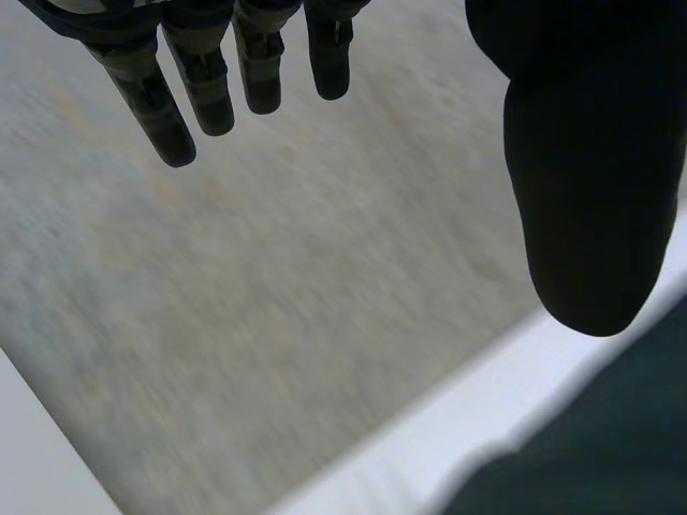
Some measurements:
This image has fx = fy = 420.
The surface at column 286, row 410 is at a depth of 22.9 inches.
Seen from the camera, the surface at column 229, row 50 lies at a depth of 22.4 inches.
The z-distance from the camera to the surface at column 463, row 119 is 24.9 inches.
